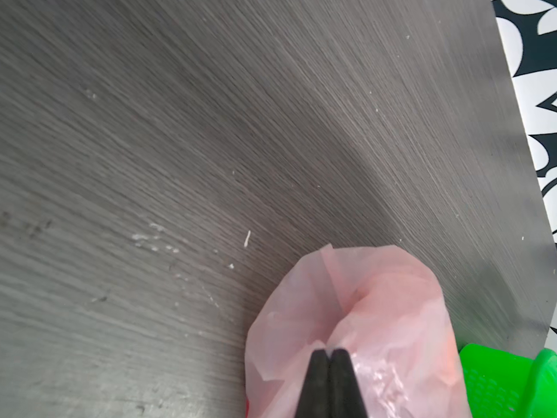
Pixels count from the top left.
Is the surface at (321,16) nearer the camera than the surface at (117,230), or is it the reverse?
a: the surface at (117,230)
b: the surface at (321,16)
a
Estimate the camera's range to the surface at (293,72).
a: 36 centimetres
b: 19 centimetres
b
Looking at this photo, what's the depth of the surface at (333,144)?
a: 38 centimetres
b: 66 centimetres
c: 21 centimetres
c
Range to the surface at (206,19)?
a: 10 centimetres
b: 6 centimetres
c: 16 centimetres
c
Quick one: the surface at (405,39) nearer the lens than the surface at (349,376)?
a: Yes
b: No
b
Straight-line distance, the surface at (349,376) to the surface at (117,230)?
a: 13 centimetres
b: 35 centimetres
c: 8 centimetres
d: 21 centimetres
a
